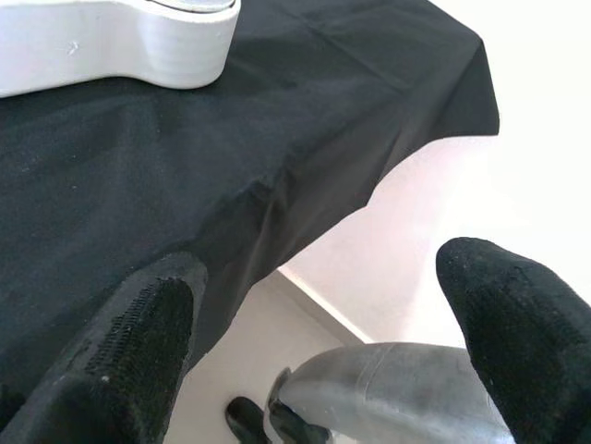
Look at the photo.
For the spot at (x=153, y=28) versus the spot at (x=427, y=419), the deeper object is the spot at (x=427, y=419).
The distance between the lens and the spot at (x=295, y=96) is twenty-five centimetres.
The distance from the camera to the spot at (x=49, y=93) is eighteen centimetres.
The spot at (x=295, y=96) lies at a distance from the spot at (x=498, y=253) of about nineteen centimetres.
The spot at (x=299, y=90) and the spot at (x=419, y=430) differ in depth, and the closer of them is the spot at (x=299, y=90).
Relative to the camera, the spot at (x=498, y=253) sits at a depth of eight centimetres.
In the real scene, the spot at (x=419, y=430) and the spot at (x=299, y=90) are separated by twenty-seven centimetres, point to point.
